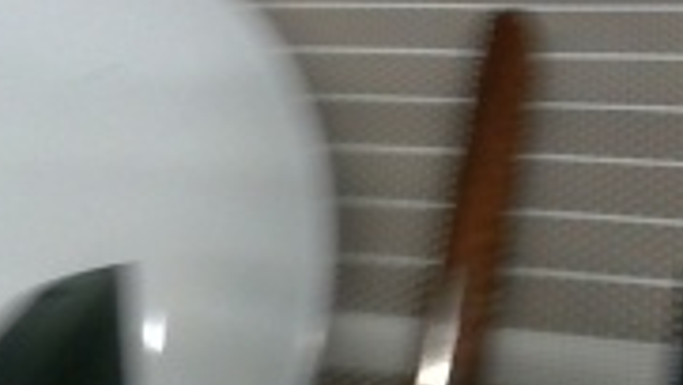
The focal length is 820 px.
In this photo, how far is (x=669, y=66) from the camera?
17.3 cm

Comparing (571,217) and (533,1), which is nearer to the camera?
(571,217)

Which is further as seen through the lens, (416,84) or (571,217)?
(416,84)

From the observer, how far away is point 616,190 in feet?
0.533

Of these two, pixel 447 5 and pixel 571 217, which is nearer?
pixel 571 217

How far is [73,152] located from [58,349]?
0.391ft

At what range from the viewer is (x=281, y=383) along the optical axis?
0.455 ft

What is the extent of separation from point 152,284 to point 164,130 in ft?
0.118

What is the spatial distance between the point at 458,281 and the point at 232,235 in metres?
0.046

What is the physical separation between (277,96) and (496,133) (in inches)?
1.73

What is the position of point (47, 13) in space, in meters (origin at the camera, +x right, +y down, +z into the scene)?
(-0.070, -0.042, 0.199)

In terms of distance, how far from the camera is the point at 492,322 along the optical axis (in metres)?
0.153

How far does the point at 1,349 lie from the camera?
0.240 feet

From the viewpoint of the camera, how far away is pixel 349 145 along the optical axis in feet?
0.583

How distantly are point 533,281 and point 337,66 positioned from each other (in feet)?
0.219

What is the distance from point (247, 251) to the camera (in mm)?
160

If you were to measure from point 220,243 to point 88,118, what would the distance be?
1.93 inches

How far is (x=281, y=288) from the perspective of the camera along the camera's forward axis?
5.93 inches

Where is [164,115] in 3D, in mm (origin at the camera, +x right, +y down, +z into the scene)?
(-39, -17, 182)

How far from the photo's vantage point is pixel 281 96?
168mm

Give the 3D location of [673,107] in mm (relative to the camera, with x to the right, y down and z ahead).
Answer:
(66, -17, 169)
